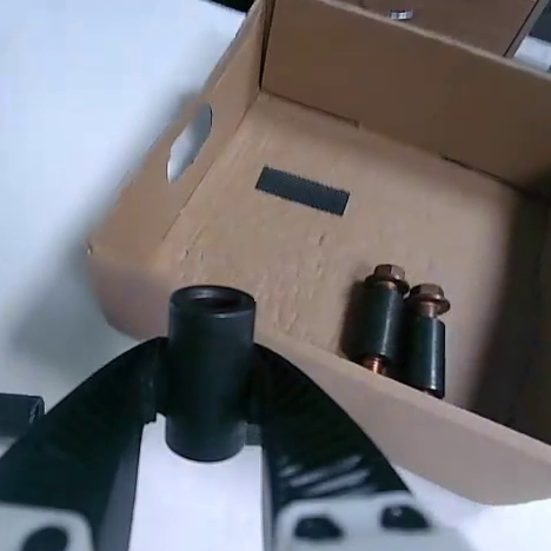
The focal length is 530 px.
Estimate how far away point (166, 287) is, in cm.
18.3
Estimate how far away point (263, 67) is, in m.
0.31
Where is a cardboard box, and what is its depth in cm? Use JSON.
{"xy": [393, 83], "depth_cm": 28.3}
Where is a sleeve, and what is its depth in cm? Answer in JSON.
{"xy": [211, 354], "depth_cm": 12.4}
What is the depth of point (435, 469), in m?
0.21
